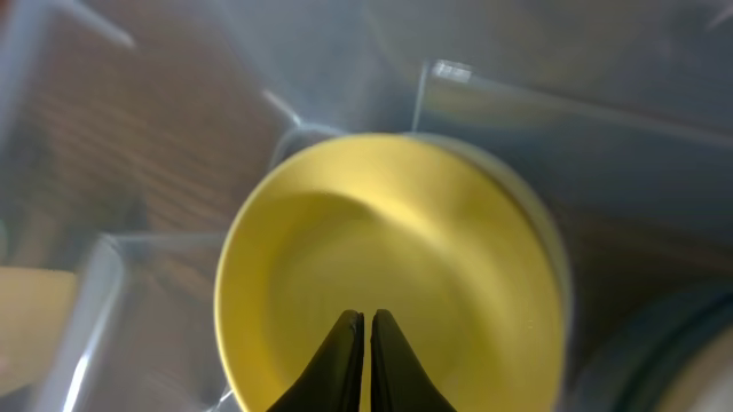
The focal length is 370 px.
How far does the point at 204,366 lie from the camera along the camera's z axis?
21.4cm

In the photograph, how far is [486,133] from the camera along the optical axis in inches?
7.97

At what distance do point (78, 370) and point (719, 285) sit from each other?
355 millimetres

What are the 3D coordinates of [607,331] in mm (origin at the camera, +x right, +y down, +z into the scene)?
(119, 62, 180)

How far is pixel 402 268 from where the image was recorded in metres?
0.15

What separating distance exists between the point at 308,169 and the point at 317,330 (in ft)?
0.20

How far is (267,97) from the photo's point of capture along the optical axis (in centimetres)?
22.8

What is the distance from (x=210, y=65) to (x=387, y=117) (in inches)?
4.80

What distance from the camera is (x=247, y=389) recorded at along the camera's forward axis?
130mm

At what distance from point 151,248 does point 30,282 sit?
0.09m

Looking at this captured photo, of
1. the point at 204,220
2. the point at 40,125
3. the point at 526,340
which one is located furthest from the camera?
the point at 40,125

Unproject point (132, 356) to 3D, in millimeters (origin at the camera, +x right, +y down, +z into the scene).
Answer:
(-140, 92, 223)

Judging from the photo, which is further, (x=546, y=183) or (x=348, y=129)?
(x=348, y=129)

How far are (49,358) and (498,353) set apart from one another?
270 mm

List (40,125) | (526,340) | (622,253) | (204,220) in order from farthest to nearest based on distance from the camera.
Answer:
(40,125) > (204,220) > (622,253) > (526,340)

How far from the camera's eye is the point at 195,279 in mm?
222

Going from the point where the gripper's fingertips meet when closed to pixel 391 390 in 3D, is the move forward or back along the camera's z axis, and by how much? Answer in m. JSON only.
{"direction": "back", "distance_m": 0.036}

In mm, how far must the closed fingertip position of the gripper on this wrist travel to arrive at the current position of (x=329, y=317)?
54

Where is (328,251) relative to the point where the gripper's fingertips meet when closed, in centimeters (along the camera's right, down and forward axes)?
(-1.4, -1.6, 5.4)

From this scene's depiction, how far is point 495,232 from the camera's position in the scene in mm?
138

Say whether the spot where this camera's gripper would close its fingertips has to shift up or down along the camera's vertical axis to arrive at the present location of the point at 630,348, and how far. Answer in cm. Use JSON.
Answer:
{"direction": "down", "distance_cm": 3.5}

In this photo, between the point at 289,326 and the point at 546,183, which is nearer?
the point at 289,326

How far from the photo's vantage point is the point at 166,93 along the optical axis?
0.24 meters

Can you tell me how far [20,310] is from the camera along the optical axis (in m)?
0.23

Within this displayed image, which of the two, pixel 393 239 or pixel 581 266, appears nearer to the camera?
pixel 393 239

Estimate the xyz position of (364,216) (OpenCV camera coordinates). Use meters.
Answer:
(0.001, 0.005, 0.147)

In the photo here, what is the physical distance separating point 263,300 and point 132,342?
14.0 cm
